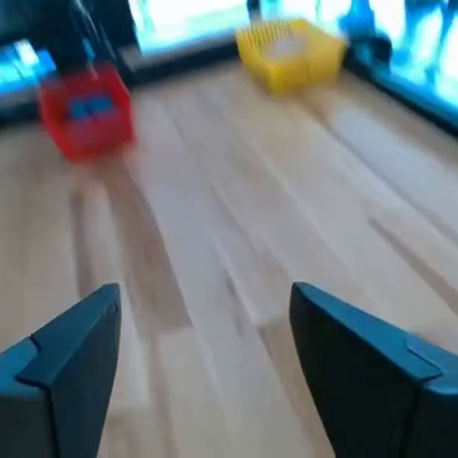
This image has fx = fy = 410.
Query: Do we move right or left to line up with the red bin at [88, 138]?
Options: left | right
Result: left
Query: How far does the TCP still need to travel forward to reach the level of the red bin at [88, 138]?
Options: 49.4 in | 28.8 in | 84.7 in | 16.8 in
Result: 16.8 in
